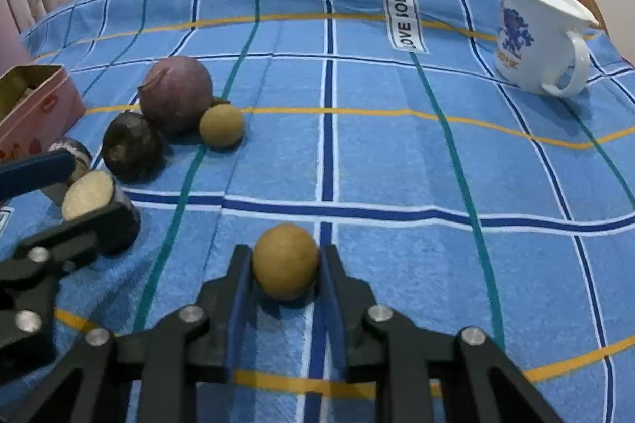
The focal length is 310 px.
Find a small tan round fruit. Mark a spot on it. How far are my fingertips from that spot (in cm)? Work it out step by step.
Where the fingertips would meet: pixel (285, 263), depth ≈ 12.9 cm
Small tan round fruit: pixel (285, 256), depth ≈ 10.7 cm
Ahead = object depth − fingertip depth = 10.7 − 12.9 = -2.2 cm
Right of the fingertips ≈ 0.0 cm
Down from the fingertips ≈ -0.8 cm
Distance = √(ahead² + right² + down²) = √((-2.2)² + 0.0² + (-0.8)²) = 2.3 cm
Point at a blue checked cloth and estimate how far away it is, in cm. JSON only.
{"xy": [542, 222], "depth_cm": 12.8}
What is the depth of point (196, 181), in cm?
16.8
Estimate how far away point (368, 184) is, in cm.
15.4
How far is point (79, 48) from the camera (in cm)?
34.3
